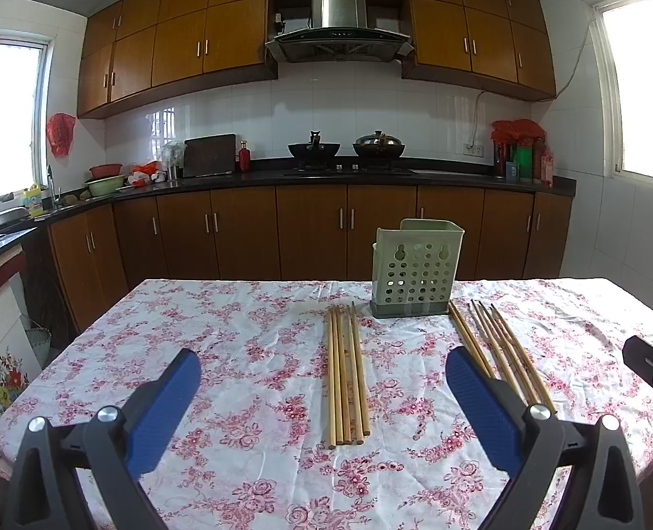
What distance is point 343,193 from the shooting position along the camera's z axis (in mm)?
1548

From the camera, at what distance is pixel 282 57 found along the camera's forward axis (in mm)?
1648

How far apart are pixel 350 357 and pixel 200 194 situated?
149.9 centimetres

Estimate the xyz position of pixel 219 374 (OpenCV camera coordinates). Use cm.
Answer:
(-13.2, 13.5, 33.1)

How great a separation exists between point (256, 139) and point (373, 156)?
88.8 centimetres

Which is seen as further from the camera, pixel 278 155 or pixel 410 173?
pixel 278 155

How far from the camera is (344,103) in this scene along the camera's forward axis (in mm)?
1887

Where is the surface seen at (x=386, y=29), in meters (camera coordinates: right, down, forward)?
(0.447, -1.758, 1.657)

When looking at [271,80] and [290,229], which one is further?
[271,80]

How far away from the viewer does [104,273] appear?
59.79 inches

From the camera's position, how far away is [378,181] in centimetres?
151.6

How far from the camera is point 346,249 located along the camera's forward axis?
1.657 meters

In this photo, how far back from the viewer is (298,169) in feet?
5.922

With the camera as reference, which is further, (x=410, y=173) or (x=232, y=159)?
(x=232, y=159)

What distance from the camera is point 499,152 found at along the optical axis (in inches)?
72.12

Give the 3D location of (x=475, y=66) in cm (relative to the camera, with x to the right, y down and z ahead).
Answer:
(95.8, -128.1, 141.6)

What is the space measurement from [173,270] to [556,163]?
2.810m

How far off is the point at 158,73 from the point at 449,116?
2.105 meters

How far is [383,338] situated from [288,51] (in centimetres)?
190.0

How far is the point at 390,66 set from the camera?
177.5 cm

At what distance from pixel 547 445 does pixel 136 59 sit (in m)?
2.483

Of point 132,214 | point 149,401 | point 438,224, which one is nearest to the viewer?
point 149,401

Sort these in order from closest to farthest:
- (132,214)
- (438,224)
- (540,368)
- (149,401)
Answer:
1. (149,401)
2. (540,368)
3. (438,224)
4. (132,214)
